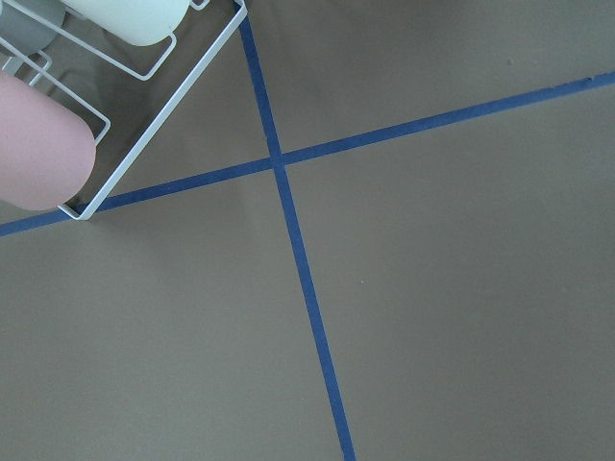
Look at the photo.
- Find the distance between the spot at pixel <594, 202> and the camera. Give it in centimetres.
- The spot at pixel <594, 202> sits about 36.7 centimetres away.
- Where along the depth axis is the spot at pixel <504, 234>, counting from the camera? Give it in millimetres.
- 370 millimetres from the camera.
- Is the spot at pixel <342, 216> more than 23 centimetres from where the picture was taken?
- Yep.
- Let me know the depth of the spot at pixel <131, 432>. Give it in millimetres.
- About 384 millimetres.
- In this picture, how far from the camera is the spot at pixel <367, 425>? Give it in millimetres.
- I'd estimate 376 millimetres.
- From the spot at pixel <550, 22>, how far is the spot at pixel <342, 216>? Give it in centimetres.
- Close to 23.3 centimetres.
